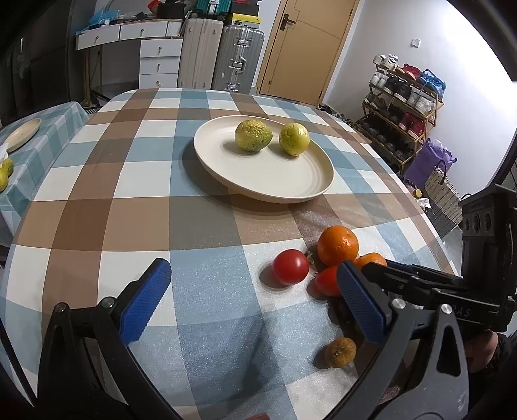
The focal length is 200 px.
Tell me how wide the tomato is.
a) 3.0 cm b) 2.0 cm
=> a) 3.0 cm
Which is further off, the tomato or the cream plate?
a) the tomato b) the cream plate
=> b) the cream plate
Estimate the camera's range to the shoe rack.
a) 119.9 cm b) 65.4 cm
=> a) 119.9 cm
